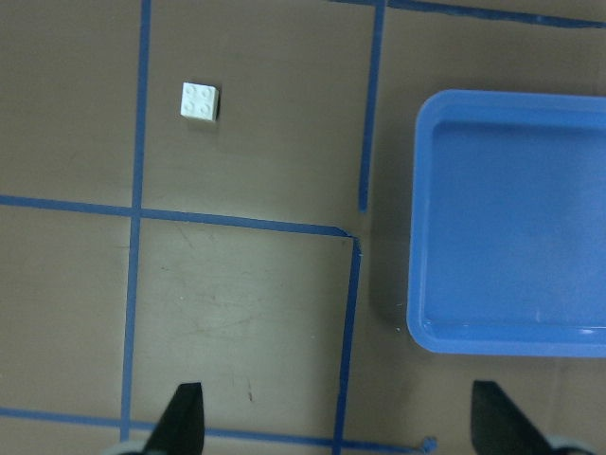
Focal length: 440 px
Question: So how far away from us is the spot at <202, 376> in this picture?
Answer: Close to 49.0 cm.

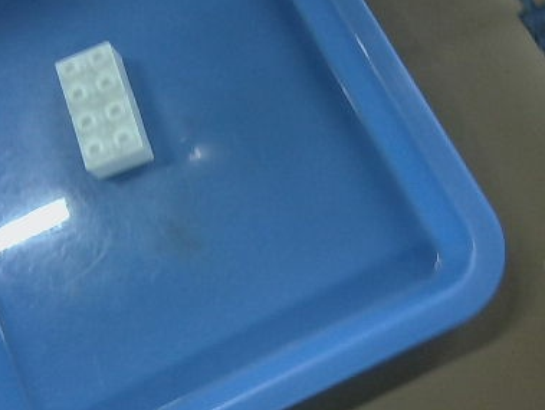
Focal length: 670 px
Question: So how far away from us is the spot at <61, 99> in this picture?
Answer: Close to 37.2 cm.

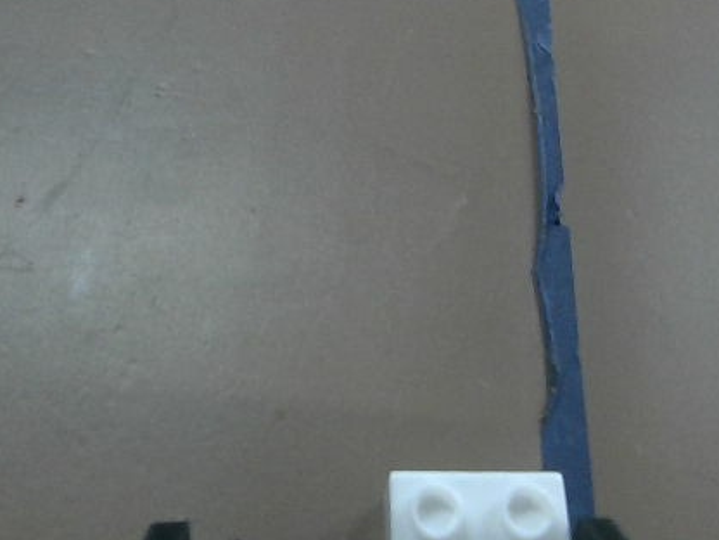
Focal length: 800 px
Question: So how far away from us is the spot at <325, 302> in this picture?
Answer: Close to 18.9 cm.

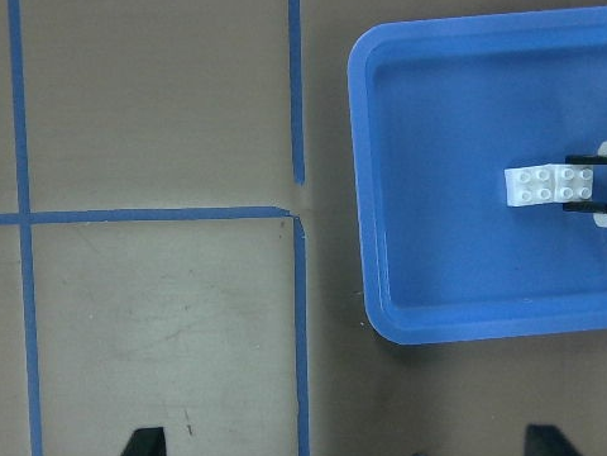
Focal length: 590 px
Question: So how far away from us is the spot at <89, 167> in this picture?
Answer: Close to 51.2 cm.

